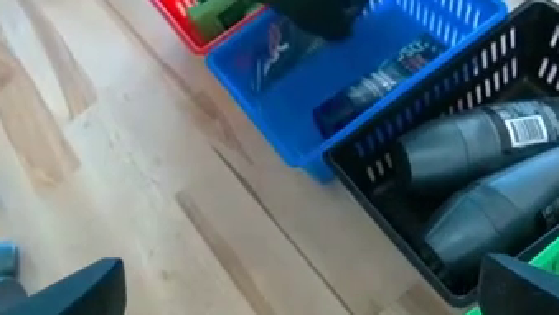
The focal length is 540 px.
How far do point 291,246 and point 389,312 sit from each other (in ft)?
0.24

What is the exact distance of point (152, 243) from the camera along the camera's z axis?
36.6 cm

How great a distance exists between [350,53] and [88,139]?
0.713ft

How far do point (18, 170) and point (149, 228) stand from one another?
14.5 centimetres

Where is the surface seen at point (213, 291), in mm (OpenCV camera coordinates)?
(-42, 85, 336)

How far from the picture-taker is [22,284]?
0.38 meters

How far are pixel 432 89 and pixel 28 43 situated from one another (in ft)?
1.29

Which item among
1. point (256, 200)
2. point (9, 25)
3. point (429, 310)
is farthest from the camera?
point (9, 25)

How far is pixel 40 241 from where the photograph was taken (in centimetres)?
39.4

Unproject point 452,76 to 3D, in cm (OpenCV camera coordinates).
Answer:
(9.9, -4.6, 31.3)

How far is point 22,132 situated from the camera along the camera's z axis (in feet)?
1.50

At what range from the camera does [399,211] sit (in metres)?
0.32

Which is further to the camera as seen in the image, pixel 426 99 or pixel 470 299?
pixel 426 99

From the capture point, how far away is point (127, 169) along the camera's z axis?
40.5 centimetres

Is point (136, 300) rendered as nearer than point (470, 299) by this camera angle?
No

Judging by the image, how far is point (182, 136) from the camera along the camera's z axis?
1.334 feet

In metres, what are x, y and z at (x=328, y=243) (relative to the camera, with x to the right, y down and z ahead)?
(0.030, 0.053, 0.331)

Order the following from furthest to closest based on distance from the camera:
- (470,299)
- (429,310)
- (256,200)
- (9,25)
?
(9,25)
(256,200)
(429,310)
(470,299)

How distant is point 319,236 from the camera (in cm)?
33.4

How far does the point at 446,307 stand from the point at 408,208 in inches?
2.41

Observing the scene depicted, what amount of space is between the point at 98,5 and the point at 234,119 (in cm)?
21.4

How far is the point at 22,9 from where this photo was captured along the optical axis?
549 millimetres

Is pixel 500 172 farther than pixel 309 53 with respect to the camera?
No
